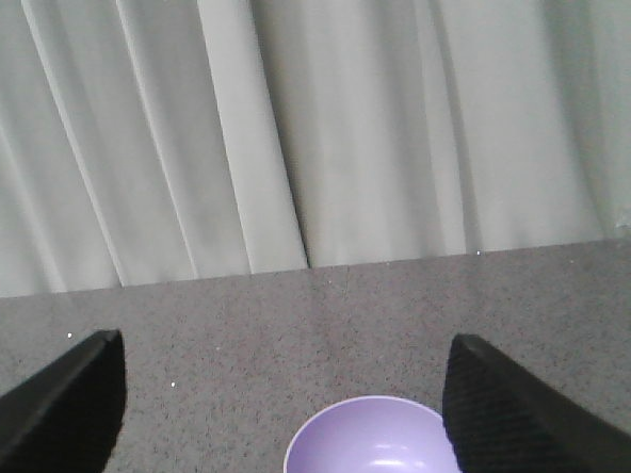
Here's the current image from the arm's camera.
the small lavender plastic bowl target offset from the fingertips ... right: 7cm, then down: 25cm, then forward: 24cm
